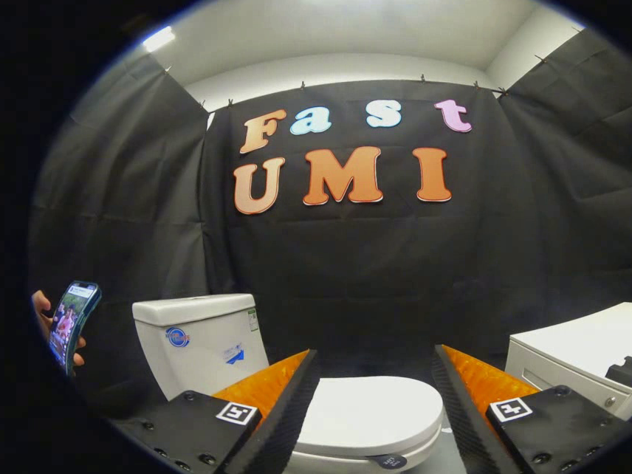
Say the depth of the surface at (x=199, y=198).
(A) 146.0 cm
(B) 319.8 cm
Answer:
(A)
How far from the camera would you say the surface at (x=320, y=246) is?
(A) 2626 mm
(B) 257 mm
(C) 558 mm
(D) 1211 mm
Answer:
(D)
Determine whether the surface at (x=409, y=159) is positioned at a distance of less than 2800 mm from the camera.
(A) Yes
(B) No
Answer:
(A)
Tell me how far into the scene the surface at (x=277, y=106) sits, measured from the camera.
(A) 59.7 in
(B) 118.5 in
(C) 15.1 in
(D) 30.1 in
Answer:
(A)
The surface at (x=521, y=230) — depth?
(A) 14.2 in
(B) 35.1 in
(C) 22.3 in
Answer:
(B)
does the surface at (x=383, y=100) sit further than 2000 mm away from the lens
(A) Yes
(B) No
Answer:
(B)
